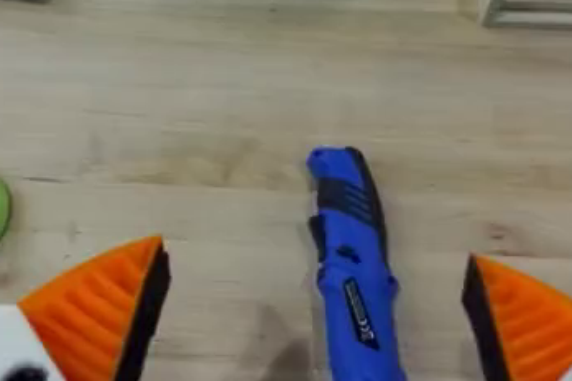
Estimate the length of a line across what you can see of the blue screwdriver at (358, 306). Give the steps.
True size: about 4.6 cm
Edges: (326, 311), (393, 301)
Size in pixels = sqrt((393 - 326)^2 + (311 - 301)^2) = 68 px
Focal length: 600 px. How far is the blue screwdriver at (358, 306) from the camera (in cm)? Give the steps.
Distance = focal length * true size / size in pixels = 600 * 4.6 / 68 = 40.6 cm
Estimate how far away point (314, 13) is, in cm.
54.9
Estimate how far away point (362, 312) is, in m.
0.402
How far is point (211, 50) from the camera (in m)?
0.536
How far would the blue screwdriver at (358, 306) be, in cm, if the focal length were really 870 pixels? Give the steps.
Distance = focal length * true size / size in pixels = 870 * 4.6 / 68 = 58.9 cm
